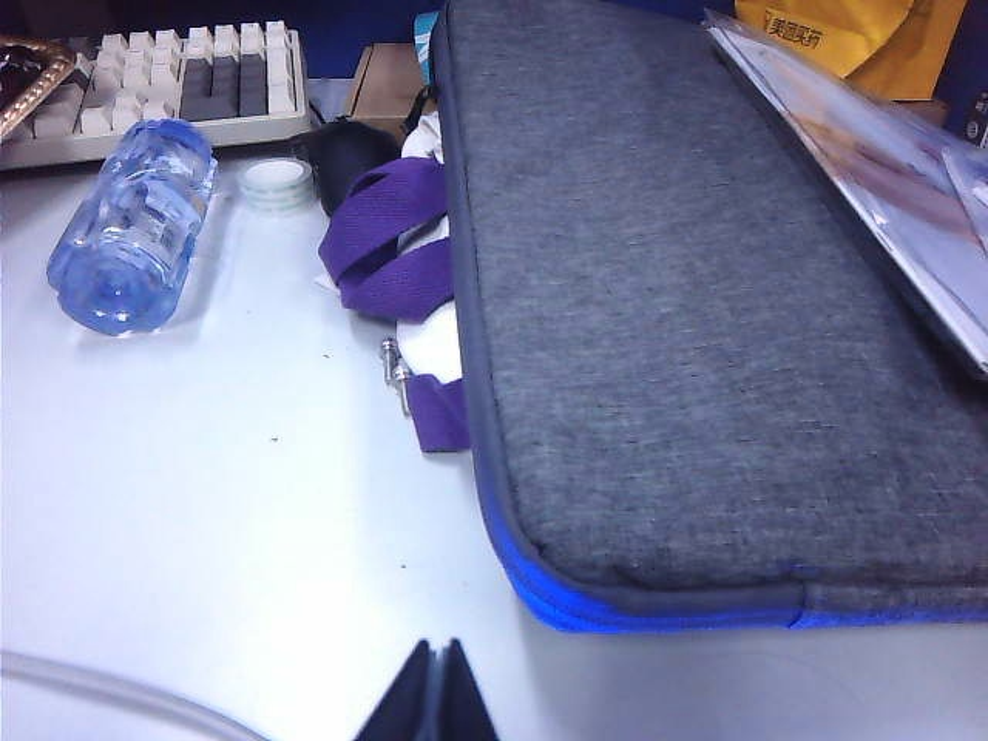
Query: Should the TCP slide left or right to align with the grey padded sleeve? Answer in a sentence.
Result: Relative to the end effector, the grey padded sleeve falls on the right.
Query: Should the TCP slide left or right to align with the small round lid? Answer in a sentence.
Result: Relative to the end effector, the small round lid falls on the left.
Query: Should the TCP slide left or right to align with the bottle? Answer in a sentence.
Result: Relative to the end effector, the bottle falls on the left.
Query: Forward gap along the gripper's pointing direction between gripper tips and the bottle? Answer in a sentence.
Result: Ignoring sideways offset, the bottle is ahead of the fingertips along the approach axis by 25.0 cm.
